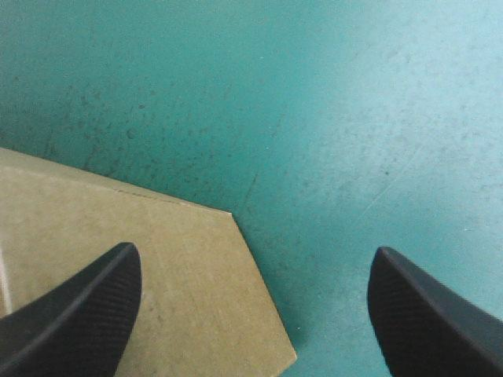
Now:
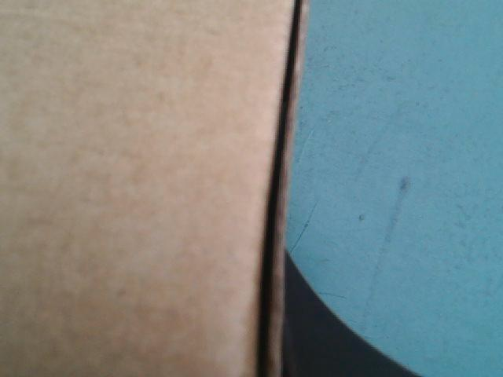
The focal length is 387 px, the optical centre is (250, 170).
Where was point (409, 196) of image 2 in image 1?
out of view
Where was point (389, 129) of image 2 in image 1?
out of view
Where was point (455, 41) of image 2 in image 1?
out of view
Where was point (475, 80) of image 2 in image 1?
out of view
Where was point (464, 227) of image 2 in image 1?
out of view
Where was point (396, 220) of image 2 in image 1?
out of view
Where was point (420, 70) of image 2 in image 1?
out of view
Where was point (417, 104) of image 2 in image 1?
out of view
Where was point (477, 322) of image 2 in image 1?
out of view
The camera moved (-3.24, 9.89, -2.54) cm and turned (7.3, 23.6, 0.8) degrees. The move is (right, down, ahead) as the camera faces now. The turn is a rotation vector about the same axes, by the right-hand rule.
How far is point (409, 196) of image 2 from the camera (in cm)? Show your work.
Same point in image 1: out of view, so can't triangulate
Depth by eye ≈ 26.7 cm
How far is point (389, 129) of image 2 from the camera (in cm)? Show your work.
Same point in image 1: out of view, so can't triangulate
Depth by eye ≈ 27.4 cm
